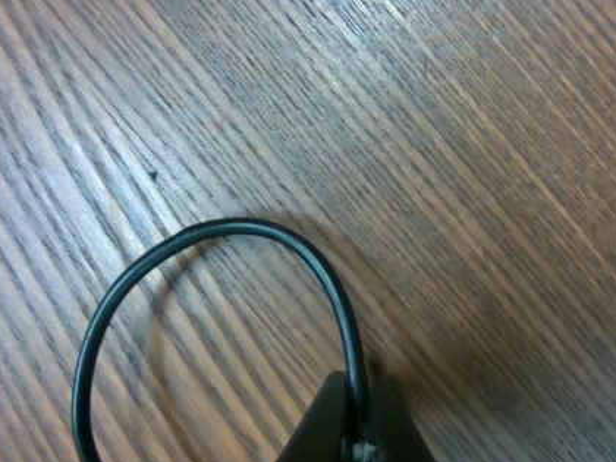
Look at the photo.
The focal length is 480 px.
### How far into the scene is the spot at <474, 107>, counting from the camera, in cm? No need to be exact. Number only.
9

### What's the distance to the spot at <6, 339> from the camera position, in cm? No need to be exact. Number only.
13

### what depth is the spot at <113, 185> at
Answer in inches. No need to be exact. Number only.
4

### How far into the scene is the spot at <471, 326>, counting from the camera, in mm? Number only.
90

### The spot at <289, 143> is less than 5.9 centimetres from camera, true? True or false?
False.

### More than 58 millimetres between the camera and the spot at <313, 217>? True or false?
True.

